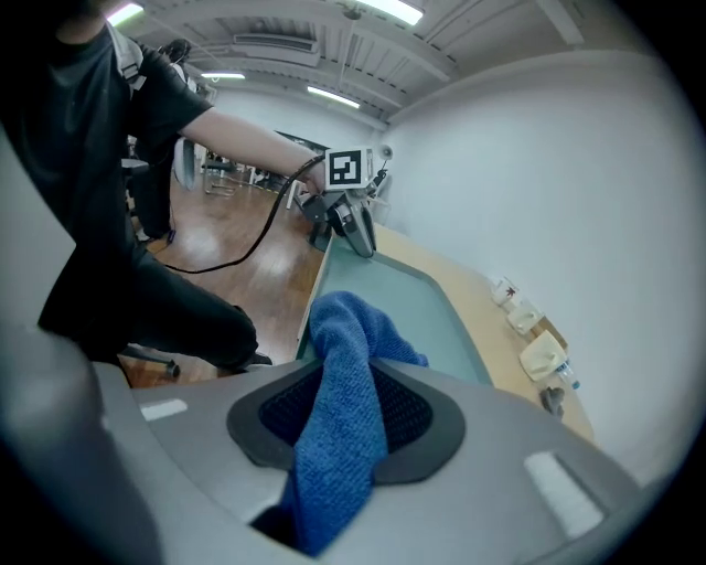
Figure out whether the tray at pixel (392, 304) or the point at (408, 371) is nearer the camera. -> The point at (408, 371), by the look of it.
Tell me how far into the scene the cloth at pixel (342, 332) sits, measured from the camera. -> The cloth at pixel (342, 332) sits about 10.3 centimetres away.
is the point at (385, 395) more distant from the lens than the point at (481, 242)
Return a boolean. -> false
How far away from the viewer does the point at (257, 258) sit? -> The depth is 124.7 centimetres.
Roughly how far is the point at (385, 395) from the tray at pixel (392, 304) in the actual scene? -> Roughly 16.7 centimetres in a straight line.
Say the depth of the point at (353, 290). -> Close to 22.3 centimetres.
